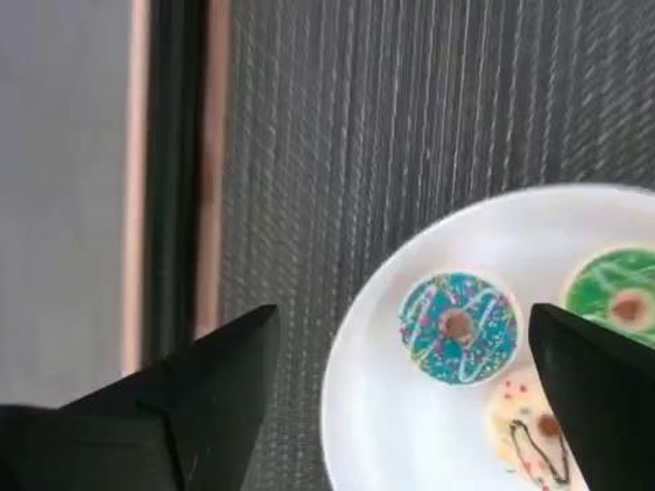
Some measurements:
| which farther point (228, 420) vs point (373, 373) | point (373, 373) |
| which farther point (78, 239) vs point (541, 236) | point (78, 239) |
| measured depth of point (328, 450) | 18.2 cm |
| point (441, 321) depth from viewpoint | 16.3 cm |
